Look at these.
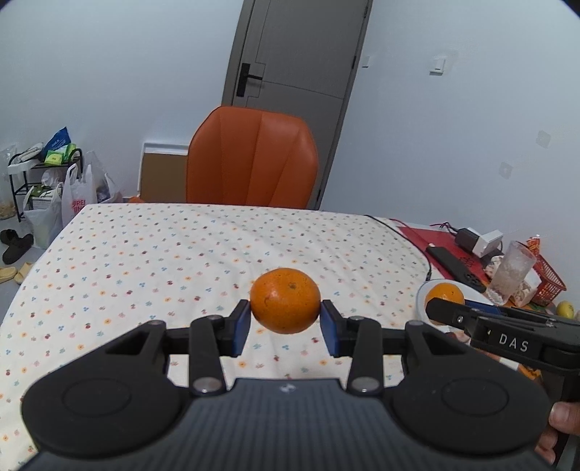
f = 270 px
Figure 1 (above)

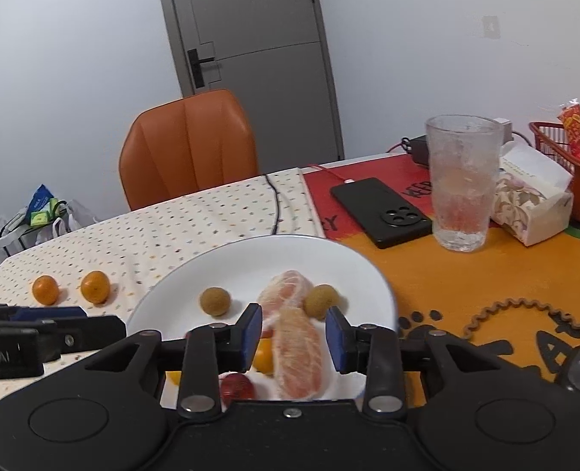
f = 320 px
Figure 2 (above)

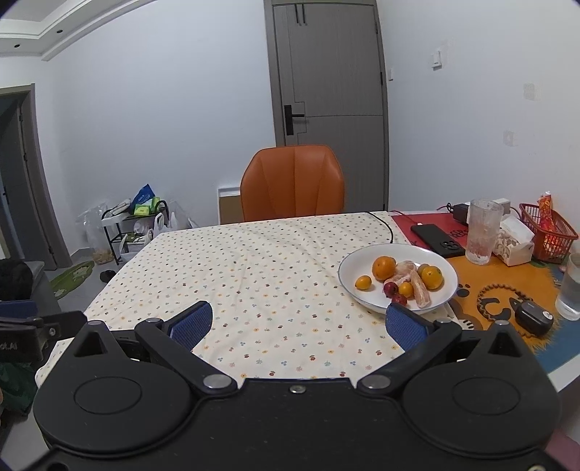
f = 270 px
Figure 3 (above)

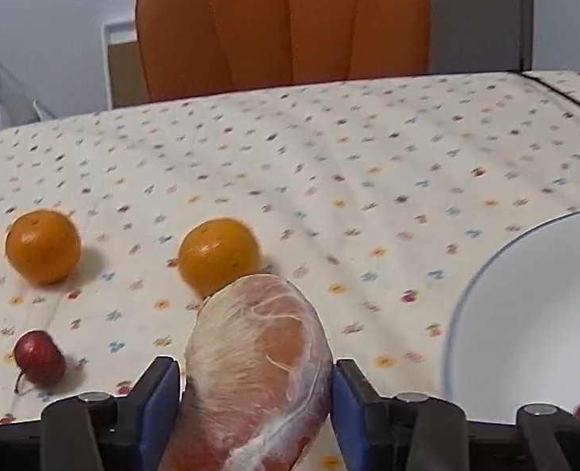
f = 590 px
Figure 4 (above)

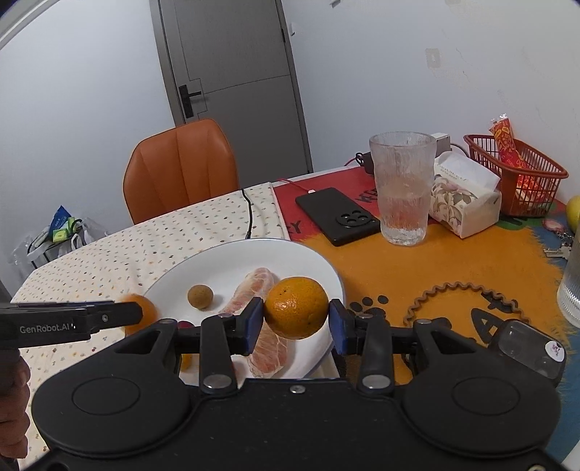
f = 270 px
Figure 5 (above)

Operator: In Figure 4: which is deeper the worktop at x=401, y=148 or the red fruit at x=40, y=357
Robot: The worktop.
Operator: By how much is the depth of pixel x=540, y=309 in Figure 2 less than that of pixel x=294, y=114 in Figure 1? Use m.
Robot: 1.563 m.
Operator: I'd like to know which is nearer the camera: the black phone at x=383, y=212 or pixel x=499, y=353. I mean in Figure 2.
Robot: Pixel x=499, y=353.
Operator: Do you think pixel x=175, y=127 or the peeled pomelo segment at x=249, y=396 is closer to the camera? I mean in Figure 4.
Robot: The peeled pomelo segment at x=249, y=396.
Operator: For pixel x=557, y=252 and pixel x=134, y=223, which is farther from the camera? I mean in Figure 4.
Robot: Pixel x=134, y=223.
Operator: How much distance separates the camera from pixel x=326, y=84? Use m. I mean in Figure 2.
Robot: 1.789 m.
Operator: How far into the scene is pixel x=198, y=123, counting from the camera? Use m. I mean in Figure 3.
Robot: 1.919 m.
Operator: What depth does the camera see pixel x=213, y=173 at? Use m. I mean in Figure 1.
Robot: 0.954 m.
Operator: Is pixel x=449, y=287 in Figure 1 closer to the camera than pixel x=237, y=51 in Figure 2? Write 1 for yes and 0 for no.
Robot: 1
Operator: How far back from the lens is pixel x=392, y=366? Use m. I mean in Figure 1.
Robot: 0.281 m.
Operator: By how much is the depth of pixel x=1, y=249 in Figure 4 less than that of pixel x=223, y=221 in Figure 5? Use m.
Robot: 0.112 m.
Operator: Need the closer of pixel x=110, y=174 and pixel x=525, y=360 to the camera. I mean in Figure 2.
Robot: Pixel x=525, y=360.
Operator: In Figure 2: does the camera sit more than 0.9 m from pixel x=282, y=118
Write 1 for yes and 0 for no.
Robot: 1
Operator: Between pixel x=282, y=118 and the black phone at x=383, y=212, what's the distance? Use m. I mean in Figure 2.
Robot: 1.645 m.
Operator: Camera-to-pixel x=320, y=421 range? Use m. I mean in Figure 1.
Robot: 0.047 m.
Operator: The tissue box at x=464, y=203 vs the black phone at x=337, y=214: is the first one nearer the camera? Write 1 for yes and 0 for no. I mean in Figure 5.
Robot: 1
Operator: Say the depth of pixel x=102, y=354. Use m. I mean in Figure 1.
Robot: 0.061 m.
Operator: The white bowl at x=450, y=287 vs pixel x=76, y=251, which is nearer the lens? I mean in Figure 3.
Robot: The white bowl at x=450, y=287.
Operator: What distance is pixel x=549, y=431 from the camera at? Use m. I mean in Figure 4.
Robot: 0.083 m.
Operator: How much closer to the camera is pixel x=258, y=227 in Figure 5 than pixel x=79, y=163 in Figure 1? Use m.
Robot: 0.899 m.
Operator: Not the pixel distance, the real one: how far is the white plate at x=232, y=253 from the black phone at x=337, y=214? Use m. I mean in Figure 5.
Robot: 0.167 m.
